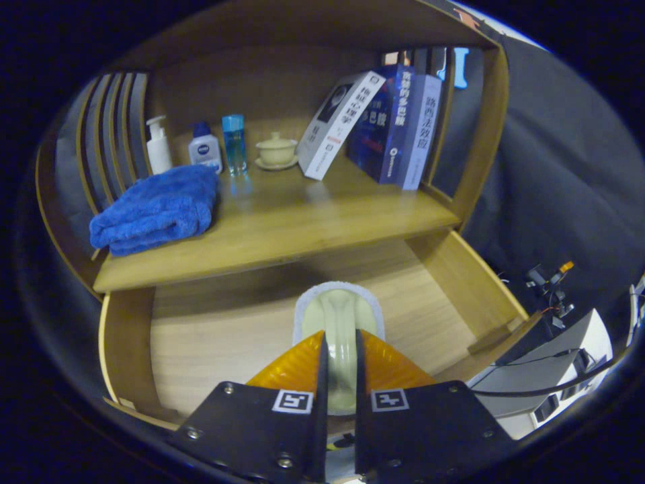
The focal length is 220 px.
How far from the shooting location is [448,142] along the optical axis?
0.634 metres

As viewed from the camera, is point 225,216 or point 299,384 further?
point 225,216

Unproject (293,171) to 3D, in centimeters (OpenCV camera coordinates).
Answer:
(-5.7, -15.5, 40.0)

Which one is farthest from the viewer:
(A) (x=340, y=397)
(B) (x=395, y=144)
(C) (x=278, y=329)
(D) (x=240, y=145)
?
(D) (x=240, y=145)

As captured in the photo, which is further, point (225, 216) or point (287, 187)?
point (287, 187)

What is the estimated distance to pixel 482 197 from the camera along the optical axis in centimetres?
94.1

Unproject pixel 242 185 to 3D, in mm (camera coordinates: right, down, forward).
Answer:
(-141, -113, 355)

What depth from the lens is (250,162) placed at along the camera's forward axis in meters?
0.448

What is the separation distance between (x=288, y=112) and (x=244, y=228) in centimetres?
33.5

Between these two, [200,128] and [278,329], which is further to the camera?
[200,128]

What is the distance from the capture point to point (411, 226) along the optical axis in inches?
10.46

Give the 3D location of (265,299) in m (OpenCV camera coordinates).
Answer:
(-0.086, 0.096, 0.310)

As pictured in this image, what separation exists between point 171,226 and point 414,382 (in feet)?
0.895

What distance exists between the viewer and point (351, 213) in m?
0.285

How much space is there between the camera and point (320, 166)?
0.344m

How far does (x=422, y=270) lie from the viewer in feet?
1.171

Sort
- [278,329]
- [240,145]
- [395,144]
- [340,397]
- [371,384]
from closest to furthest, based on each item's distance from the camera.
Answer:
[371,384] < [340,397] < [278,329] < [395,144] < [240,145]

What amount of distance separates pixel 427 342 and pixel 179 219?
36.2 centimetres

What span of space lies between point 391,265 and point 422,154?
0.737ft

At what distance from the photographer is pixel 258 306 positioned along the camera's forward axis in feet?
0.985

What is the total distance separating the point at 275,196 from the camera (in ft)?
1.047

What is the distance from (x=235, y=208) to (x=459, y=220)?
33.0 centimetres
